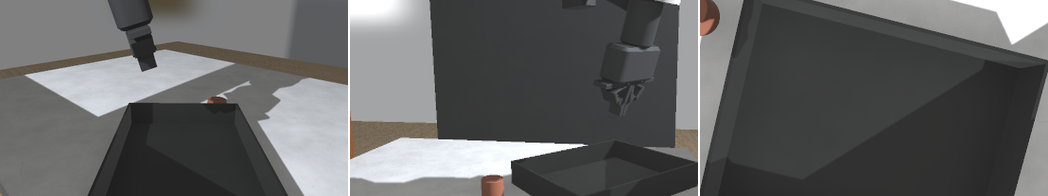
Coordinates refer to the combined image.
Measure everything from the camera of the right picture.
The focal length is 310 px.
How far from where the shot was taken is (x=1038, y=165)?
11.00 inches

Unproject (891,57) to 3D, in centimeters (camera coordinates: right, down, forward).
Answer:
(1.4, -3.3, 26.5)

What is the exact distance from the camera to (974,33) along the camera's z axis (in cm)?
27.5

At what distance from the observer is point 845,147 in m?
0.261

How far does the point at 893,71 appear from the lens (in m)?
0.265

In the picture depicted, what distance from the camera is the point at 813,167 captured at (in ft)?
0.847

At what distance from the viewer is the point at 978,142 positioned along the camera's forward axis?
0.890ft

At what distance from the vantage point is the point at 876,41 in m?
0.264

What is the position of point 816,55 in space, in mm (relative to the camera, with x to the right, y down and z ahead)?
(-48, -35, 259)

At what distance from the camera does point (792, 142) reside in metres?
0.257

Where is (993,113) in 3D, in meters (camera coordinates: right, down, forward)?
(0.100, 0.013, 0.273)

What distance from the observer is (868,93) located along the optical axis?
263mm
